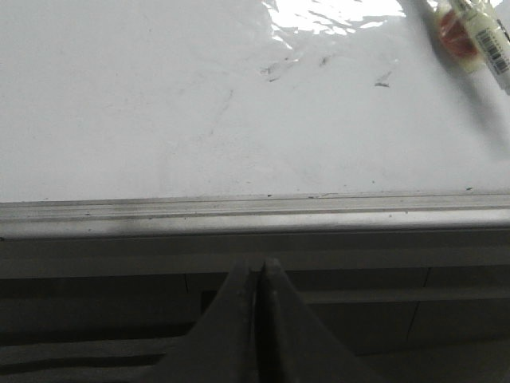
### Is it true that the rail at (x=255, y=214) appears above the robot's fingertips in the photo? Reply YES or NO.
YES

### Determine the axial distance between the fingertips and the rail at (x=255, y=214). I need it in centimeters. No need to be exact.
9 centimeters

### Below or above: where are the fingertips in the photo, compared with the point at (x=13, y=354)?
above

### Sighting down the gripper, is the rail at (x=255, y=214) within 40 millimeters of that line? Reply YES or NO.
YES

